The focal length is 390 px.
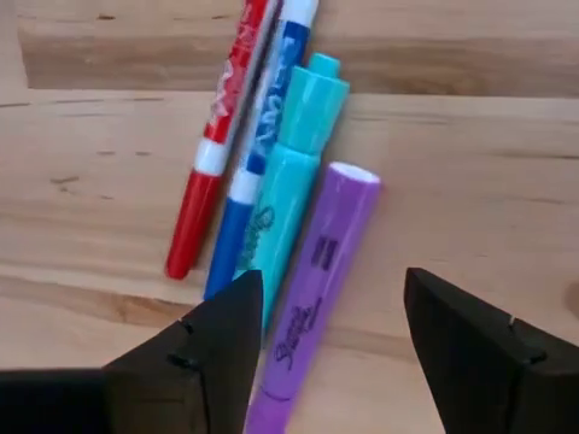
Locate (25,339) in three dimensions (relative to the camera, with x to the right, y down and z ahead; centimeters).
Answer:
(-13.8, 6.4, 20.6)

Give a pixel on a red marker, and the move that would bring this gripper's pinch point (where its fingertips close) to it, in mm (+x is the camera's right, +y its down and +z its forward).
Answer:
(220, 138), offset (-37, -46, 26)

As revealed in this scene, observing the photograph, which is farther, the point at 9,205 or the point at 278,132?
the point at 9,205

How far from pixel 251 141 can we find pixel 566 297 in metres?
0.12

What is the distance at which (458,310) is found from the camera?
0.08 meters

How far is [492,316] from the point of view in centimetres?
7.3

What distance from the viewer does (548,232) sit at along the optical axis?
0.12 metres

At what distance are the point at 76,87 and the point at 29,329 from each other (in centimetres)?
13.0

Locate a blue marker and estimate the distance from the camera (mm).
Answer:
(258, 157), 131 mm

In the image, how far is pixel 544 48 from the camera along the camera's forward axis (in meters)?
0.11

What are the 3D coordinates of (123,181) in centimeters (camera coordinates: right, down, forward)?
(-6.7, -1.4, 16.1)

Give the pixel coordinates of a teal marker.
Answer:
(293, 181)

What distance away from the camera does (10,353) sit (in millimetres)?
212

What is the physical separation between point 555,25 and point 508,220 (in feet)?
0.19

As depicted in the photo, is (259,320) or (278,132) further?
(278,132)

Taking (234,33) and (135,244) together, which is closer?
(234,33)

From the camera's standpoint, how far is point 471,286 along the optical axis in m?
0.14

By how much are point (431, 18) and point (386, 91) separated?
24 millimetres

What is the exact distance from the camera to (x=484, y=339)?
6.7 cm

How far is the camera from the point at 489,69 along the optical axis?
11.5 cm
